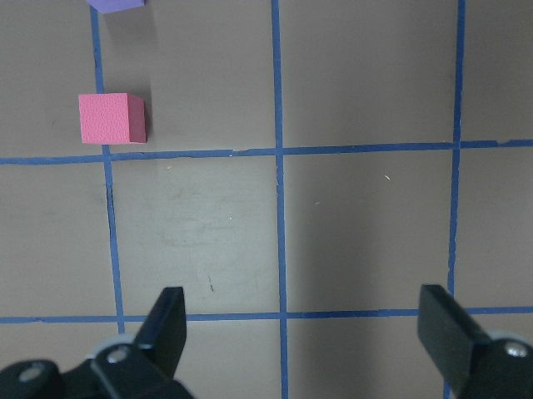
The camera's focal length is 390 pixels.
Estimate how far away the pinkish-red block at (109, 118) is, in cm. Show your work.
Physical size ≈ 7.8 cm
Opposite edges: (80, 119), (144, 117)
Size in the image = √((144 - 80)² + (119 - 117)²) = 64 px
Depth = focal length × physical size / size in the image = 390 × 7.8 / 64 = 47.5 cm
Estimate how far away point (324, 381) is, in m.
0.58
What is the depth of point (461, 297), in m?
0.56
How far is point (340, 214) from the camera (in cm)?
54.2
